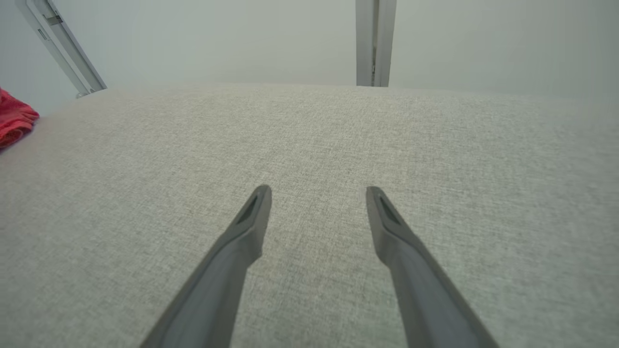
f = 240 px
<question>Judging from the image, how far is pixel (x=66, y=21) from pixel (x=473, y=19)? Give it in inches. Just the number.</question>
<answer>46.1</answer>
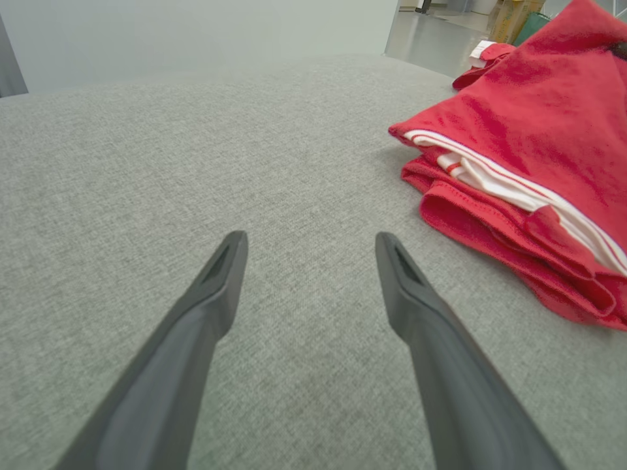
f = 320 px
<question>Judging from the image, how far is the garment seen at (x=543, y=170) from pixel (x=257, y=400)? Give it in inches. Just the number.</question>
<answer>8.0</answer>
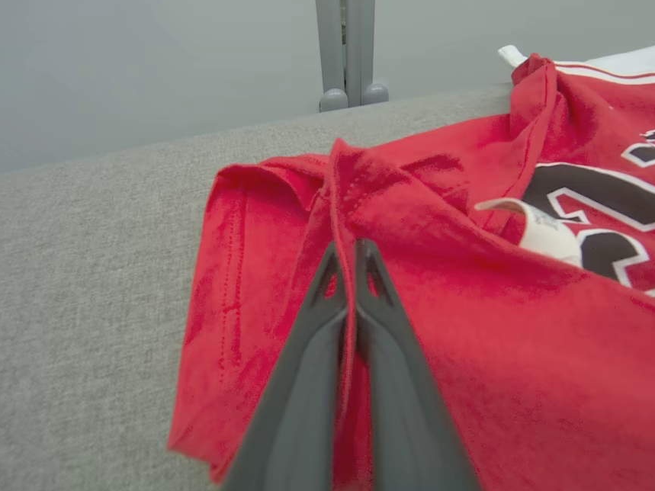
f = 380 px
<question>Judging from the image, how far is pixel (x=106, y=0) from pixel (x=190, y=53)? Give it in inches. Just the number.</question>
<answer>3.9</answer>
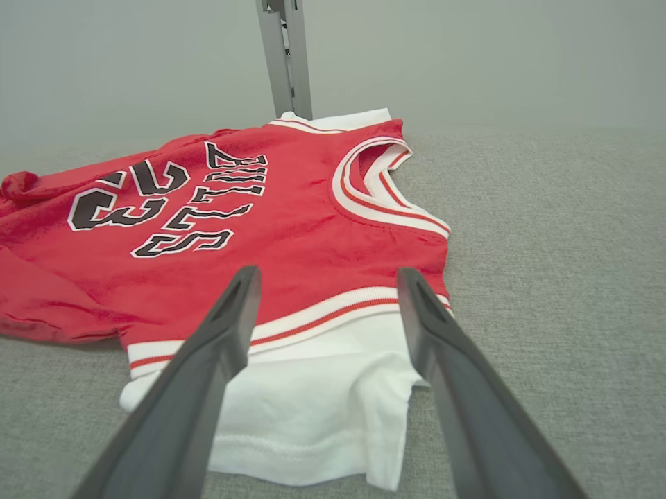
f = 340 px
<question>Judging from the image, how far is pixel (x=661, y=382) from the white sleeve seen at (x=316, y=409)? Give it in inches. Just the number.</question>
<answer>6.3</answer>
